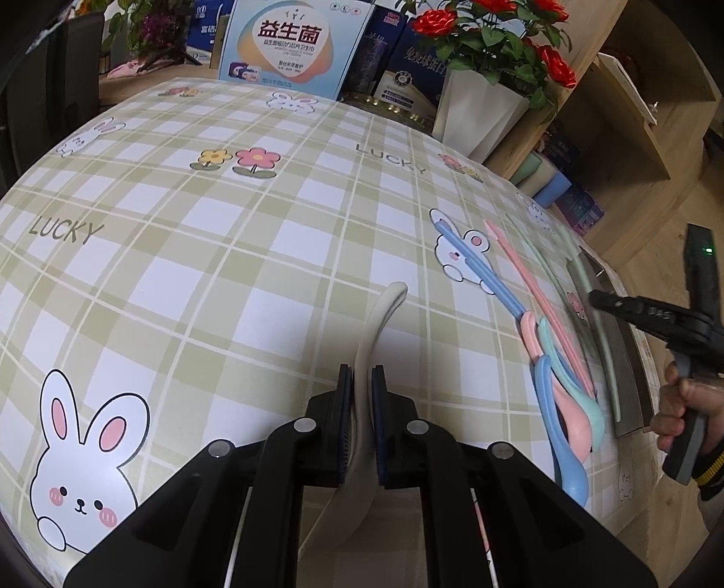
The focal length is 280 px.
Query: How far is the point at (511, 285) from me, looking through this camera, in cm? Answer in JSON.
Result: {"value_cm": 24.1}
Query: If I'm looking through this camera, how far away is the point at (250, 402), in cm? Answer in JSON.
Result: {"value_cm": 11.2}
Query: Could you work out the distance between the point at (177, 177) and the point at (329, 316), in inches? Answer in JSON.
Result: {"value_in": 6.6}
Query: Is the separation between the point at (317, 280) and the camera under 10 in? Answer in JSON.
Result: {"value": true}
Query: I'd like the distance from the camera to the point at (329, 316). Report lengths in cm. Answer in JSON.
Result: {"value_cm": 15.2}
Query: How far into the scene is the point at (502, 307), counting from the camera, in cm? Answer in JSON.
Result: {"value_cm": 21.6}
